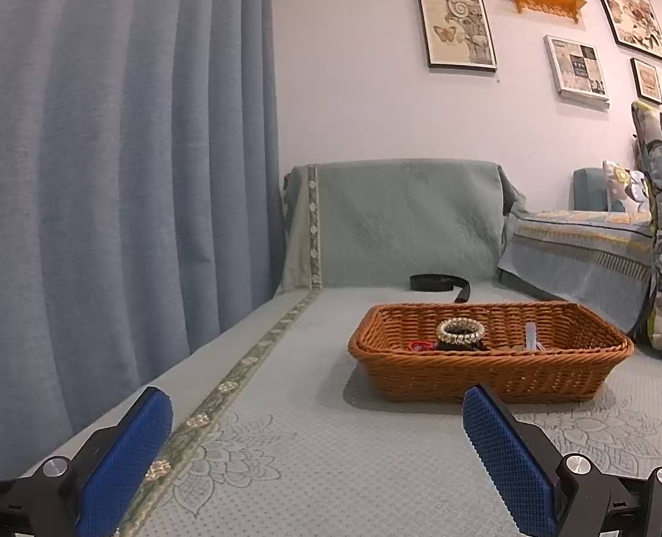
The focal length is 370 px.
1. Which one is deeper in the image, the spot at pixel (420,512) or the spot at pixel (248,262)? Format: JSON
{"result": "spot at pixel (248,262)"}
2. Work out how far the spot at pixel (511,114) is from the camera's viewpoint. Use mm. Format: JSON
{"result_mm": 1289}
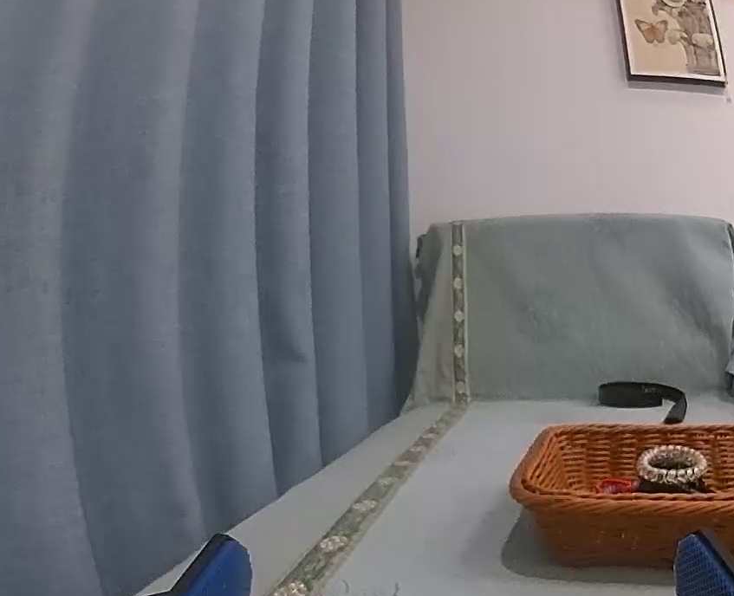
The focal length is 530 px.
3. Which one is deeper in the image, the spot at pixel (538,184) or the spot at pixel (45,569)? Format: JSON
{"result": "spot at pixel (538,184)"}
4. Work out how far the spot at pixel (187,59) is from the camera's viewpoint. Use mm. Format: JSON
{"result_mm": 548}
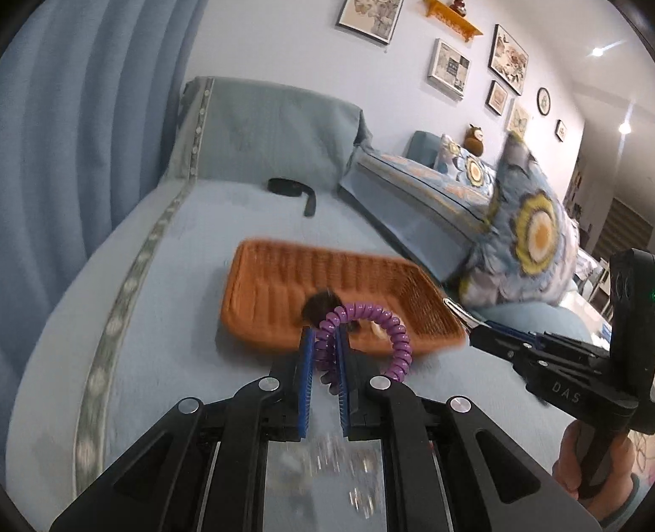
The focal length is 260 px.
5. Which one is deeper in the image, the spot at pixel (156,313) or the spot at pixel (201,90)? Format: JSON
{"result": "spot at pixel (201,90)"}
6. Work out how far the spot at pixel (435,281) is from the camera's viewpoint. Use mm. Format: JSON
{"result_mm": 576}
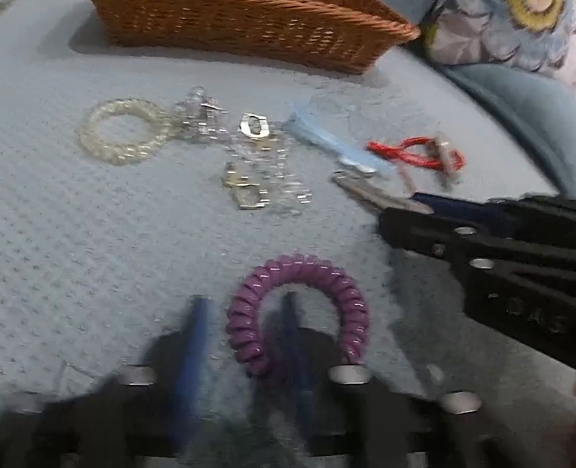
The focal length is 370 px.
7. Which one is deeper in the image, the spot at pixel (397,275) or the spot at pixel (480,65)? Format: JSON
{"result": "spot at pixel (480,65)"}
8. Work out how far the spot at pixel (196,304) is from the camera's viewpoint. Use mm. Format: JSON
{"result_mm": 120}
